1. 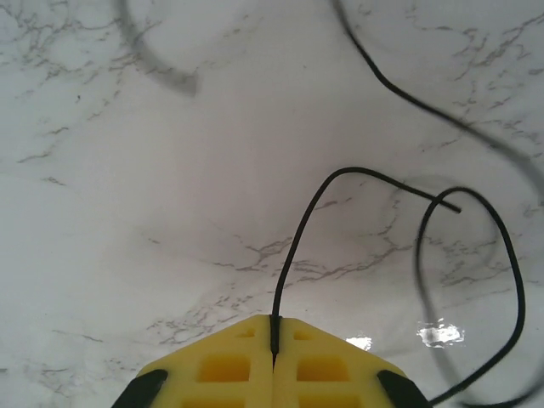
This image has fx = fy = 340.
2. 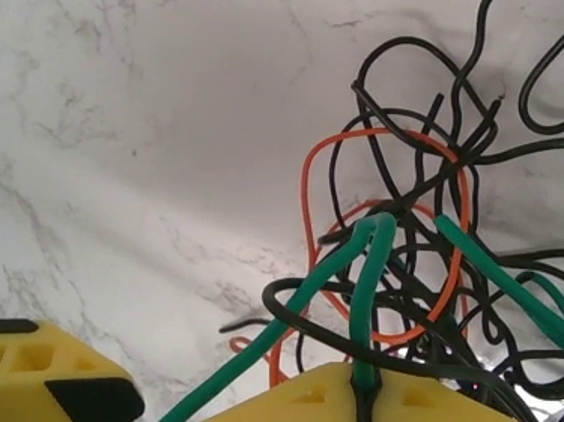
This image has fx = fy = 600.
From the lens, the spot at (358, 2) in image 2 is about 21.5 cm away.
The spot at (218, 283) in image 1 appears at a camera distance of 13.3 cm.
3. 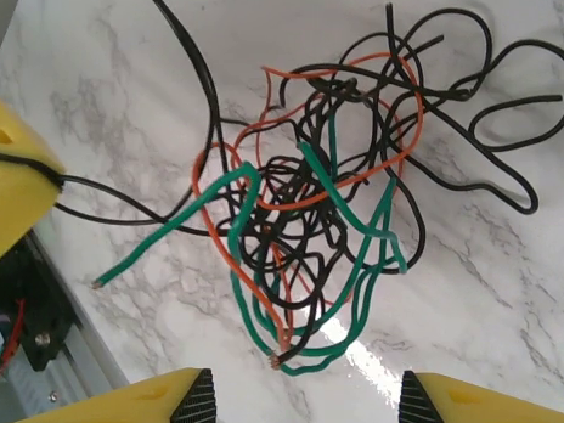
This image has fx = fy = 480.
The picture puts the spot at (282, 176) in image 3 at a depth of 29.0 cm.
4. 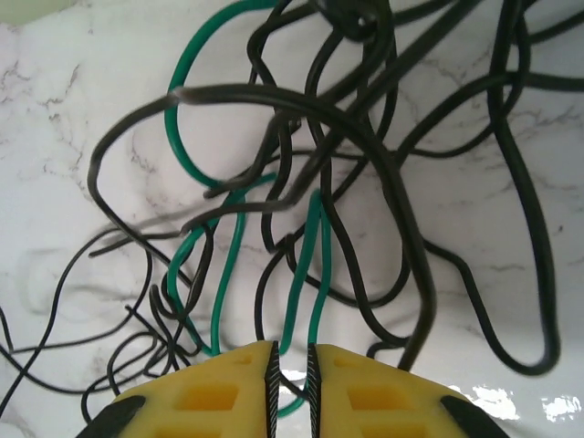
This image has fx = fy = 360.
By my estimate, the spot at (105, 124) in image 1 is 13.5 cm from the camera.
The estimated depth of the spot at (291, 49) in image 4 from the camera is 11.6 cm.
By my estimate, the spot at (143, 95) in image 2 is 30.5 cm from the camera.
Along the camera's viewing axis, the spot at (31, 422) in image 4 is 19.5 cm out.
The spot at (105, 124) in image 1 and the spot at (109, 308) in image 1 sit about 7.7 cm from each other.
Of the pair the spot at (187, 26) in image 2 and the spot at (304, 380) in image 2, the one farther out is the spot at (187, 26) in image 2.
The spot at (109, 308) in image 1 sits 14.3 cm from the camera.
